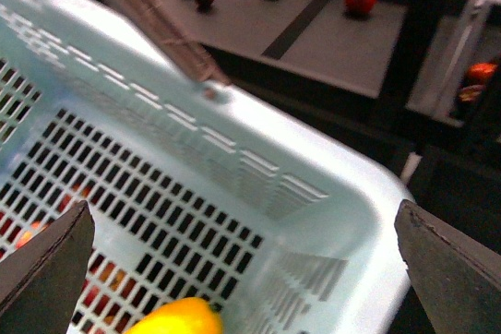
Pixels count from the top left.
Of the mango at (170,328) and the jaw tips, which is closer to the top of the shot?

The jaw tips are nearer the top of the shot than the mango at (170,328).

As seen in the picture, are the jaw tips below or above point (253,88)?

The jaw tips appear below point (253,88) in the picture.

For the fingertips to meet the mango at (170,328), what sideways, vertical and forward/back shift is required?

3.8 centimetres to the left, 22.2 centimetres down and 10.1 centimetres forward, relative to the hand.

